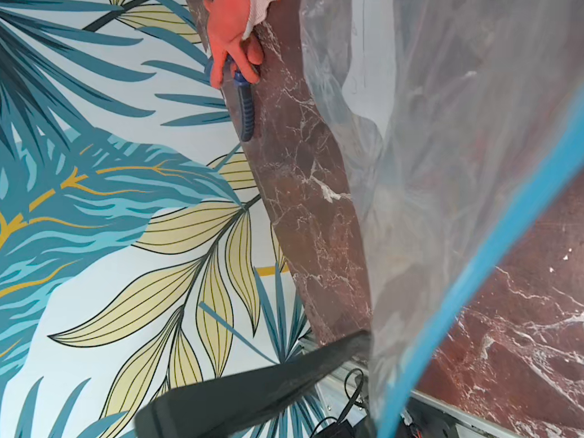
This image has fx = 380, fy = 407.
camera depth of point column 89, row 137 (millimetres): 676
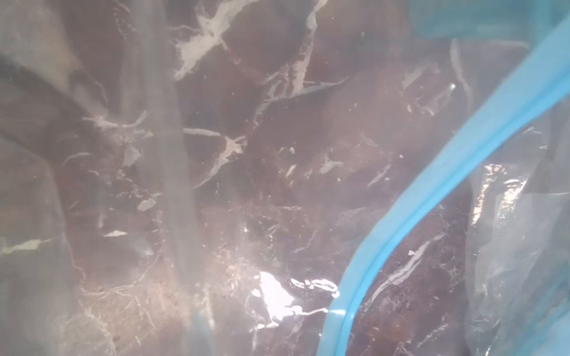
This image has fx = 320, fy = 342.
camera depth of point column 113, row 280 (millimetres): 195
